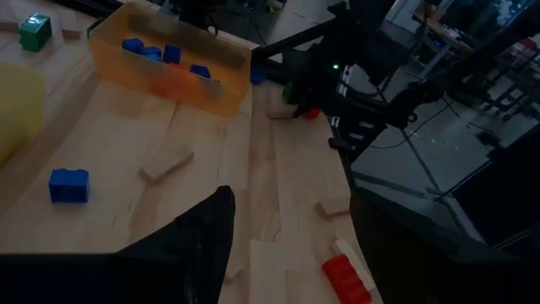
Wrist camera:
Distance from camera: which is greater, the point at <191, 236> or the point at <399, 195>?
A: the point at <191, 236>
B: the point at <399, 195>
Answer:
B: the point at <399, 195>
Distance from camera: which is greater, the point at <325, 132> or the point at <128, 133>?
A: the point at <128, 133>
B: the point at <325, 132>
Answer:
B: the point at <325, 132>
Distance from camera: which is greater, the point at <402, 131> or the point at <13, 165>?
A: the point at <402, 131>
B: the point at <13, 165>
Answer:
A: the point at <402, 131>
